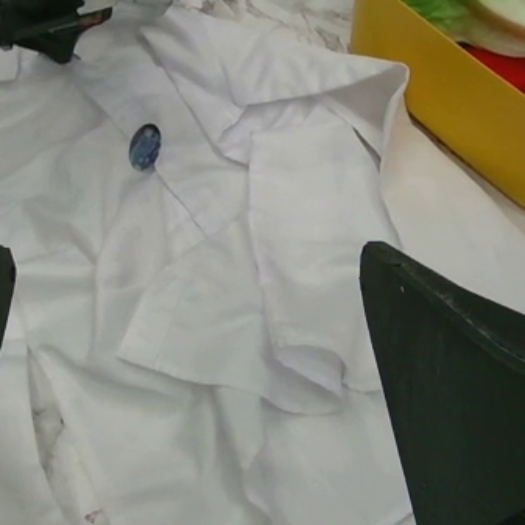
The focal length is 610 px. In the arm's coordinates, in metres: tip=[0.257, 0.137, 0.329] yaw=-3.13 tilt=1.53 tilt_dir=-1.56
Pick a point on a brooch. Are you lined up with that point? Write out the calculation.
Brooch: pixel (144, 145)
Where the gripper would land, going straight down: (194, 498)
Offset right in the picture: about -0.046 m
Offset up in the picture: about 0.275 m
Picture right, in the arm's axes = (cos(yaw), sin(yaw)) = (cos(-3.13), sin(-3.13)) = (-1.000, -0.012)
Picture up, in the arm's axes = (-sin(yaw), cos(yaw)) = (0.012, -1.000)
Move = offset right * picture right + offset up * picture up = -0.046 * (-1.000, -0.012) + 0.275 * (0.012, -1.000) = (0.049, -0.274) m
Goal = tip + move = (0.257, 0.137) + (0.049, -0.274) = (0.306, -0.137) m
Length of the move = sqrt(0.049^2 + (-0.274)^2) = 0.278 m
Lined up (within 0.02 m)? 0.278 >= 0.02, so no
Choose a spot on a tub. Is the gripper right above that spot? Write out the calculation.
Tub: pixel (485, 136)
Where the gripper would land, going straight down: (194, 498)
Offset right in the picture: about 0.243 m
Offset up in the picture: about 0.263 m
Picture right, in the arm's axes = (cos(yaw), sin(yaw)) = (cos(-3.13), sin(-3.13)) = (-1.000, -0.012)
Picture up, in the arm's axes = (-sin(yaw), cos(yaw)) = (0.012, -1.000)
Move = offset right * picture right + offset up * picture up = 0.243 * (-1.000, -0.012) + 0.263 * (0.012, -1.000) = (-0.240, -0.266) m
Goal = tip + move = (0.257, 0.137) + (-0.240, -0.266) = (0.017, -0.129) m
Length of the move = sqrt((-0.240)^2 + (-0.266)^2) = 0.358 m
Lined up (within 0.02 m)? 0.358 >= 0.02, so no
